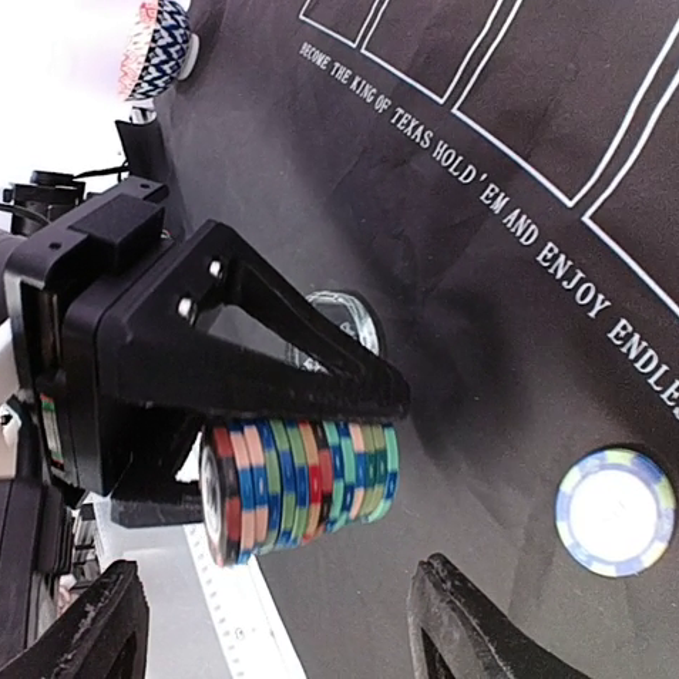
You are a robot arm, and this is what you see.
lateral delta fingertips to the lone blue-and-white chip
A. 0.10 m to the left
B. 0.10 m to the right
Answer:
B. 0.10 m to the right
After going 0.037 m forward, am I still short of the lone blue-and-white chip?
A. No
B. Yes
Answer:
A. No
